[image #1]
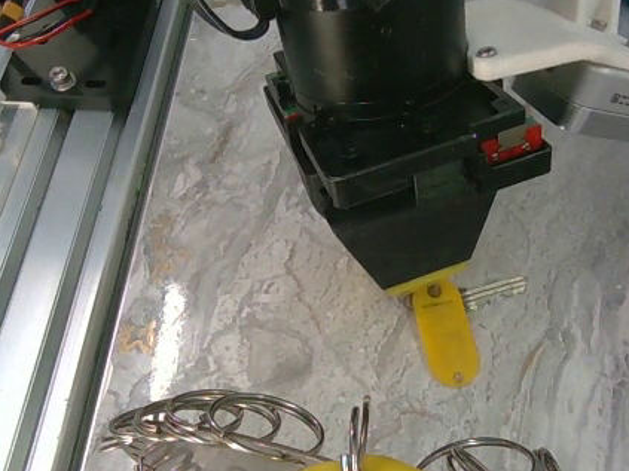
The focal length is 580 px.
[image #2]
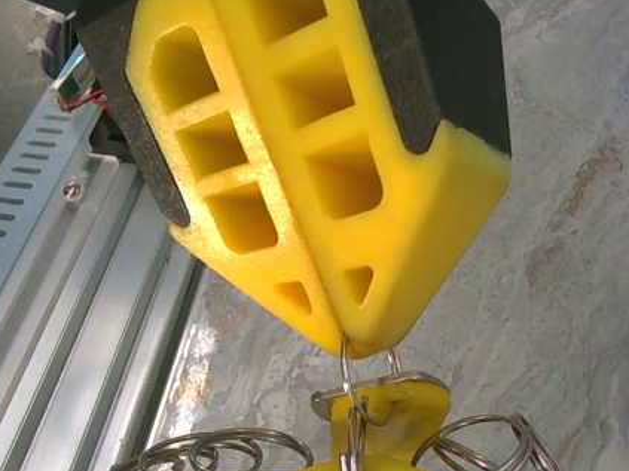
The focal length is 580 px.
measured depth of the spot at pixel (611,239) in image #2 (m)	0.306
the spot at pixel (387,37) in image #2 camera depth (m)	0.072
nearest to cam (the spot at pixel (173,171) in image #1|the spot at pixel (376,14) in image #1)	spot at pixel (376,14) in image #1
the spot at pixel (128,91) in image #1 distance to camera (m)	0.322
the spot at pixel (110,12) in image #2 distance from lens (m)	0.091
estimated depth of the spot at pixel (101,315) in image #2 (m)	0.292
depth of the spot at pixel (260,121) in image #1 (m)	0.314
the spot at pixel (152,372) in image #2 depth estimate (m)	0.275
